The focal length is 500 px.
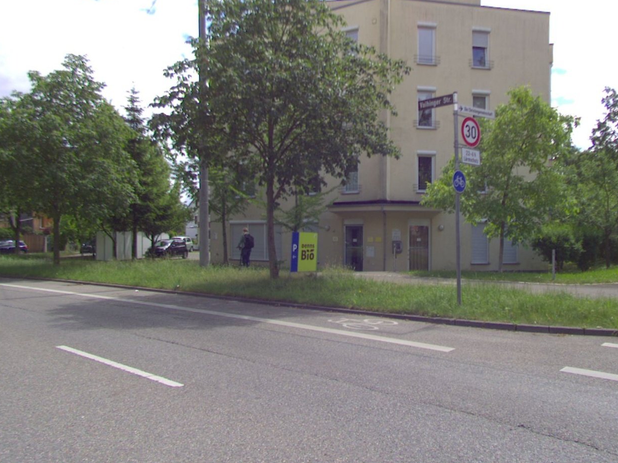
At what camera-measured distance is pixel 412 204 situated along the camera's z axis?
73.9ft

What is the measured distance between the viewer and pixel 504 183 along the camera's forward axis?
617 inches

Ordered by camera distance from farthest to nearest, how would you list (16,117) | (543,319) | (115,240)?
(115,240) → (16,117) → (543,319)

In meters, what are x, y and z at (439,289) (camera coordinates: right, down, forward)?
(2.93, 1.26, 11.04)

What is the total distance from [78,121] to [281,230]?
10403 millimetres

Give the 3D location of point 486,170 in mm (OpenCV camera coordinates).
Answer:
(5525, -1843, 15180)

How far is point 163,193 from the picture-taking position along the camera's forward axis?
2914 cm

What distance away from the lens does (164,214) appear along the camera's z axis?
29.6 metres

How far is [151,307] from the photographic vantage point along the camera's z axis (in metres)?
11.5

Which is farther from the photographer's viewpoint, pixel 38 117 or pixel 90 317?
pixel 38 117

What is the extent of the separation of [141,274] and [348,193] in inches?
393

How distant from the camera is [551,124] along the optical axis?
1462cm

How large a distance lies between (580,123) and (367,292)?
9648mm

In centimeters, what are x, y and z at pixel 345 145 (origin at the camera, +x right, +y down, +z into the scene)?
(98, -221, 1309)

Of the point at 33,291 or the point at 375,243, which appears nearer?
the point at 33,291

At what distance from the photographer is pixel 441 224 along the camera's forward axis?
22693 mm

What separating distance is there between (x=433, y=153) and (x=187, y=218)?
52.4 feet

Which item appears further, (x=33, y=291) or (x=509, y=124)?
(x=33, y=291)

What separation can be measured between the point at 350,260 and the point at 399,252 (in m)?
3.07

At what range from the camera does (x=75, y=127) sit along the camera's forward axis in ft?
67.2

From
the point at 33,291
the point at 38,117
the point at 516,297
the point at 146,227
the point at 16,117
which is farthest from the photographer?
the point at 146,227

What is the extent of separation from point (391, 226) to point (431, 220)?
6.50 ft

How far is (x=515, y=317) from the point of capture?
827cm
